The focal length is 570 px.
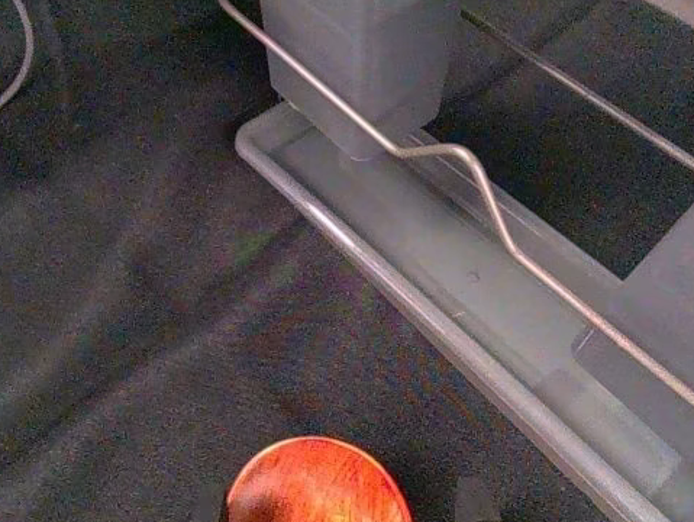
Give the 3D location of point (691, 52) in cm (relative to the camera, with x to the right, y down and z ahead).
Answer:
(17.6, -10.6, 31.1)

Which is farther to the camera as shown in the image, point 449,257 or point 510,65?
point 510,65

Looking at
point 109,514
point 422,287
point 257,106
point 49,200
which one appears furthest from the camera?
point 257,106

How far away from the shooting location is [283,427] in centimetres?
20.5

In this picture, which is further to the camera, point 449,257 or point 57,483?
point 449,257

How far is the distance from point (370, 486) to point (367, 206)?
12.1 cm

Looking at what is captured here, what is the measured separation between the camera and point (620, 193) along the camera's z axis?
26.8 cm

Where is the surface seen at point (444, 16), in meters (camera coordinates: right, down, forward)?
(0.030, -0.075, 0.182)

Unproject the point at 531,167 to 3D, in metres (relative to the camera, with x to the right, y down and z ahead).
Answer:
(0.085, -0.043, 0.275)

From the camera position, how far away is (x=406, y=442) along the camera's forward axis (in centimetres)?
20.4

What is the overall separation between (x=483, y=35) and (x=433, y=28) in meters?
0.156

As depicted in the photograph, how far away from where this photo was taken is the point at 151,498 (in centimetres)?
18.9

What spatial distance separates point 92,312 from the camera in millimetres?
225

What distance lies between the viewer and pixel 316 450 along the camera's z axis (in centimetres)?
17.4

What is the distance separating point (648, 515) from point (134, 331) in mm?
193

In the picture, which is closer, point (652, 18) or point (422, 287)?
point (422, 287)

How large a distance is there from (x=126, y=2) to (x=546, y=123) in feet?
0.793

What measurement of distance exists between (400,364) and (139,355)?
0.101 meters

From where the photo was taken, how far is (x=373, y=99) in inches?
7.48

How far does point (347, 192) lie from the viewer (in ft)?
0.829

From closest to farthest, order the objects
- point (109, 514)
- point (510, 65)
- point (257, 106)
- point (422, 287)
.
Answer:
point (109, 514) < point (422, 287) < point (257, 106) < point (510, 65)

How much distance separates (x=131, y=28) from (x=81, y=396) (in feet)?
0.695

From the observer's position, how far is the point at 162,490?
19.0cm
